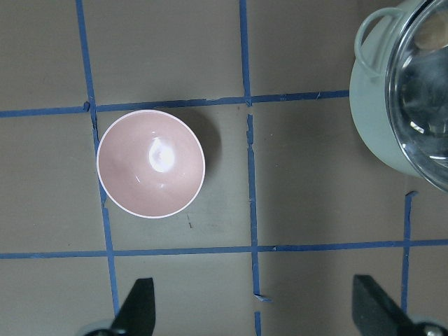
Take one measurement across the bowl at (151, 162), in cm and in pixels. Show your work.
Actual span ≈ 15.1 cm
Opposite edges: (150, 110), (150, 218)
Span in the image = 218 - 110 = 108 px
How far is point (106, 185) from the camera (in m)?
0.452
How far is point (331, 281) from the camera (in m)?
0.530
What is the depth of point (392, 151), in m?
0.393
